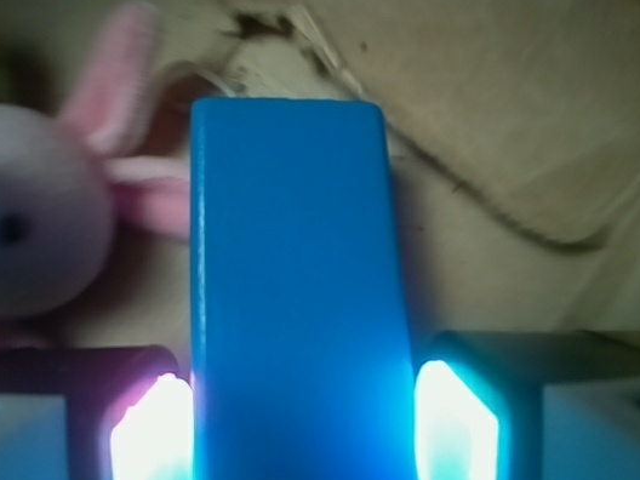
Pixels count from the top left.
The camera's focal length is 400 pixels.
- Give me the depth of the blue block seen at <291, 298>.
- about 5.7 cm
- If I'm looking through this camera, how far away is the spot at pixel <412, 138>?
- about 7.7 cm
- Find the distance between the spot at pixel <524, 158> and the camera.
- about 7.4 cm
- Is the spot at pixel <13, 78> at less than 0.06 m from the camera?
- no
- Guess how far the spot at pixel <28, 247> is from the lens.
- about 5.8 cm
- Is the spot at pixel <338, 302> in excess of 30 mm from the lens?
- yes
